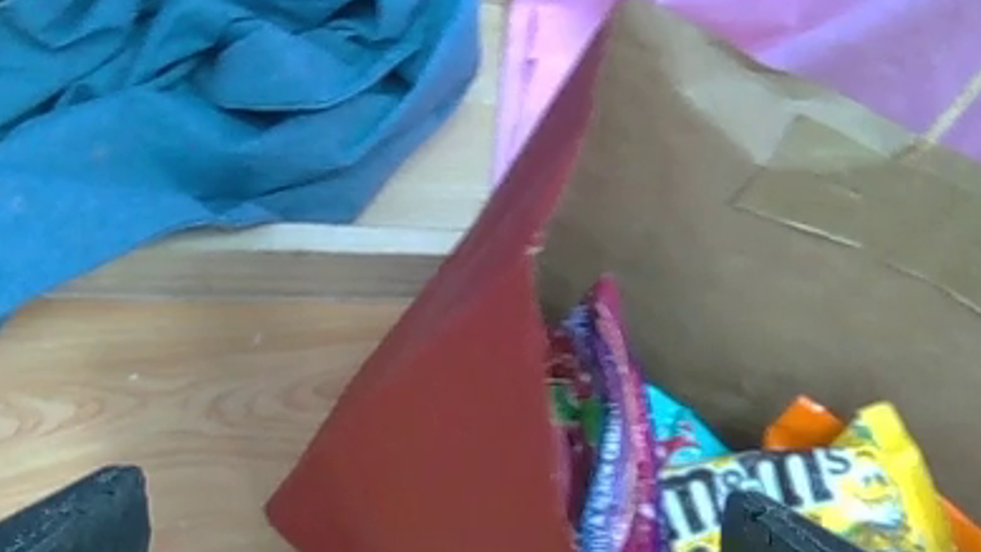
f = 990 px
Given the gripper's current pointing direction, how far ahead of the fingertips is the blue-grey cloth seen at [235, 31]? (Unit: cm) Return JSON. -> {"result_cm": 35.4}
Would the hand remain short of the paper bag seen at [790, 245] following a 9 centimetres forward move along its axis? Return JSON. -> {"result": true}
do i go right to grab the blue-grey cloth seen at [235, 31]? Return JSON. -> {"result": false}
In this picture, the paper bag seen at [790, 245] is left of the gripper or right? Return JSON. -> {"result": "right"}
